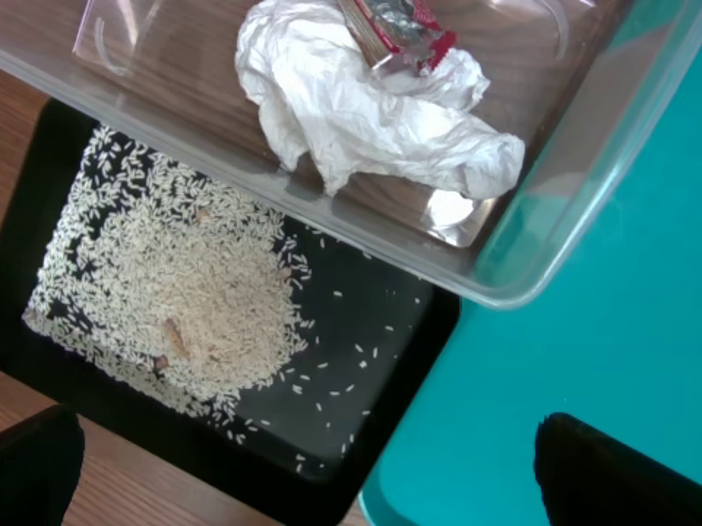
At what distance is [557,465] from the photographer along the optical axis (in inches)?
3.60

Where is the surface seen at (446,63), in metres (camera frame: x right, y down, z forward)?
(0.054, -0.115, 0.278)

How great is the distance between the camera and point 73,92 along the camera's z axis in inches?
8.30

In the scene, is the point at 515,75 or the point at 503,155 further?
the point at 515,75

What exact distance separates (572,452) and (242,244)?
250mm

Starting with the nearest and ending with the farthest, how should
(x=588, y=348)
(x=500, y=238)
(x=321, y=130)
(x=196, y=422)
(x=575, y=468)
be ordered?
(x=575, y=468), (x=321, y=130), (x=500, y=238), (x=588, y=348), (x=196, y=422)

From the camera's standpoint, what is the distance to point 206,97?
298 millimetres

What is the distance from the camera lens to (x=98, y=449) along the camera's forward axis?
33.7cm

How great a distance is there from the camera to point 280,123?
273 mm

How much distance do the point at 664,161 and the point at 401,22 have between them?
0.175 m

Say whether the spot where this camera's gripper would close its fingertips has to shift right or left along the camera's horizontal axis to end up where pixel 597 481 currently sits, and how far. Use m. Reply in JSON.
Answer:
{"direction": "right", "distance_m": 0.049}

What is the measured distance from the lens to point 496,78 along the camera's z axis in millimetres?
289

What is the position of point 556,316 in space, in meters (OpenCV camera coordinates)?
(0.126, 0.033, 0.303)

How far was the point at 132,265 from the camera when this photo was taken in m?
0.312

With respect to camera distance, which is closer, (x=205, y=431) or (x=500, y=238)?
(x=500, y=238)

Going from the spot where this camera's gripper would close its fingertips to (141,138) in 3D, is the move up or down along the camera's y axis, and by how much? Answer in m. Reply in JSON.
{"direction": "up", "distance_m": 0.093}

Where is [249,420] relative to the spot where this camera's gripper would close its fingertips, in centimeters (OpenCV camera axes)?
(-6.2, 7.5, 23.0)

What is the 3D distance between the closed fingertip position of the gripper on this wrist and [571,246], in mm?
149

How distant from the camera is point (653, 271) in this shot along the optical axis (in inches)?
11.68

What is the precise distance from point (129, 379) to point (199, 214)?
0.428 feet

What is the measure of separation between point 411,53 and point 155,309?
226 mm

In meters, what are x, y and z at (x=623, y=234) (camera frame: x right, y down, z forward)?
(0.161, -0.017, 0.295)

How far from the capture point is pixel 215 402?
32.4cm

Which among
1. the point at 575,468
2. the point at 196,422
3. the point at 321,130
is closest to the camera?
the point at 575,468

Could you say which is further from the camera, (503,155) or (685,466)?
(685,466)

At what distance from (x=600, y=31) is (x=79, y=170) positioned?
33.3cm

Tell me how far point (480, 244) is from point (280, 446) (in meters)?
0.192
